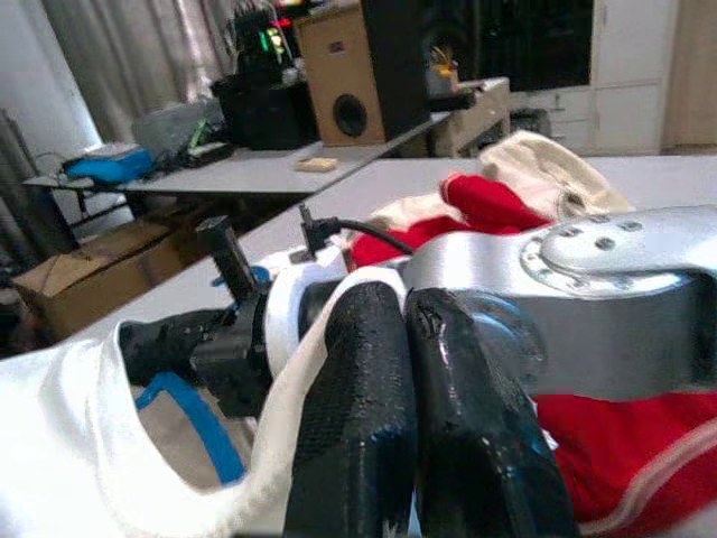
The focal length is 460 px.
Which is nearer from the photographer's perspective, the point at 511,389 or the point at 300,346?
the point at 511,389

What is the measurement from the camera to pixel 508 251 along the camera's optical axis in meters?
0.17

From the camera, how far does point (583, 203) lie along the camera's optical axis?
0.48 meters

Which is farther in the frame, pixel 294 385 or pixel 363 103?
pixel 363 103

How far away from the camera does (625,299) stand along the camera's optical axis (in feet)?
0.45

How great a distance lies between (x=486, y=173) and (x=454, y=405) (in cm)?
51.6

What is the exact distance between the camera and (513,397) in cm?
6.4

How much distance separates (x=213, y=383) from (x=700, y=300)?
17.2cm

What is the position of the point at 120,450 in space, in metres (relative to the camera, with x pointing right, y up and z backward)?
(-0.101, -0.076, -0.190)

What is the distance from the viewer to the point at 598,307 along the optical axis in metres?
0.14

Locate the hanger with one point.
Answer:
[211,432]

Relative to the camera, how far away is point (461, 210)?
400 mm

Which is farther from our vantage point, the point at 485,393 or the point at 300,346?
the point at 300,346

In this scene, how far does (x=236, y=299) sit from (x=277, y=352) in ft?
0.16

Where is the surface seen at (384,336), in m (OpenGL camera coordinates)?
(0.003, -0.011, -0.072)

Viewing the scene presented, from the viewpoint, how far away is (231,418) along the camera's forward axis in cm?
19.1

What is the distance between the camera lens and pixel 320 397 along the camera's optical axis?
0.07m
